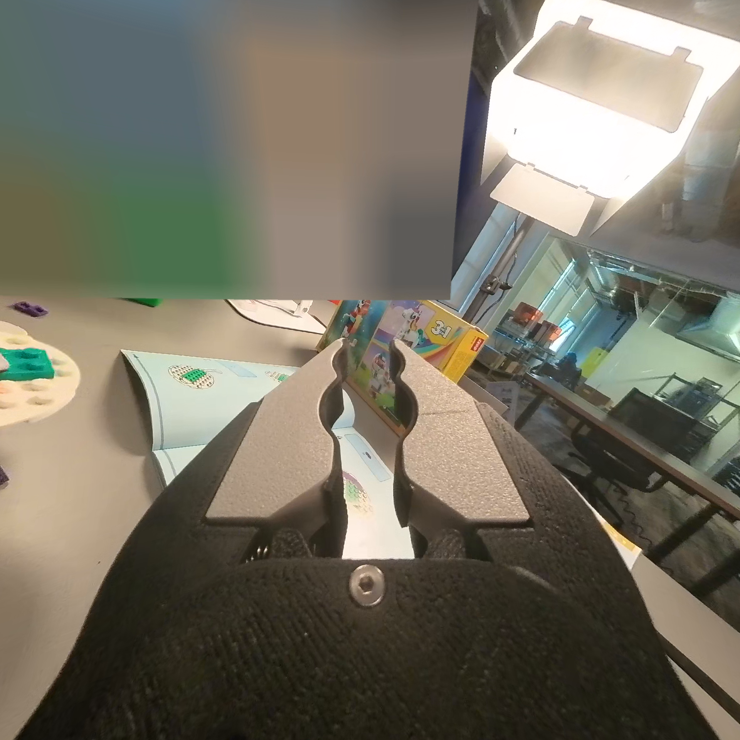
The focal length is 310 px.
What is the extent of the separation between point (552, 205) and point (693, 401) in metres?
6.07

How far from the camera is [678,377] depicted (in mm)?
4823

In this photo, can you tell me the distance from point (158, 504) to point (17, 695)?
0.09 m

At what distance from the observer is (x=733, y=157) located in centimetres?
231.8

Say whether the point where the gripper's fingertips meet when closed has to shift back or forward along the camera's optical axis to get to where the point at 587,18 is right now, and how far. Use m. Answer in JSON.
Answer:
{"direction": "forward", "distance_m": 0.177}

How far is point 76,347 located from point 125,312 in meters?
0.08

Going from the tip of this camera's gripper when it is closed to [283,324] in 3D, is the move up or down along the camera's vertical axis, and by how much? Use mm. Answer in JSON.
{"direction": "up", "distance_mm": 56}

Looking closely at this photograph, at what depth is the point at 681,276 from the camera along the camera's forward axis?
376.9 cm

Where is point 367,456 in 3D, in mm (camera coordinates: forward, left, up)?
(281, 2, -78)

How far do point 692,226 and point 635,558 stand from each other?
481.8 cm

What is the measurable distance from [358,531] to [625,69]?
50.9 cm

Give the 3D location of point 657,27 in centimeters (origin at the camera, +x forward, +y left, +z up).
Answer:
(31.2, -28.9, 34.4)

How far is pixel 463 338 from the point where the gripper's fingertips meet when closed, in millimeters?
180

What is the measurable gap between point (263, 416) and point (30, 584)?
114 millimetres

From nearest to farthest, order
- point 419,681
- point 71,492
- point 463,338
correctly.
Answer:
point 419,681 → point 71,492 → point 463,338

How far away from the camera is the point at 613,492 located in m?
2.83

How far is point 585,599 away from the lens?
0.170 feet

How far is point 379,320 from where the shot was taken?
0.38 metres

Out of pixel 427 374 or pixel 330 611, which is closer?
pixel 330 611

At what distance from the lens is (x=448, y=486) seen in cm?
7.0

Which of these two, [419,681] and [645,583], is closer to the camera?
[419,681]

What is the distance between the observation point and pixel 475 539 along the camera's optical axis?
0.204 feet

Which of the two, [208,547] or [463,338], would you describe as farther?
[463,338]

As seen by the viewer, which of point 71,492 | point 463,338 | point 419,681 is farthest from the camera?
point 463,338

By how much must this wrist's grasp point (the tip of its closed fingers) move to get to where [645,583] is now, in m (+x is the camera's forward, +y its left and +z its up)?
(0.173, -0.290, -0.238)

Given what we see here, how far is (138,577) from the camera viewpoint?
55mm

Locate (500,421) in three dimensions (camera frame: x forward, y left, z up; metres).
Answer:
(0.089, -0.037, -0.015)
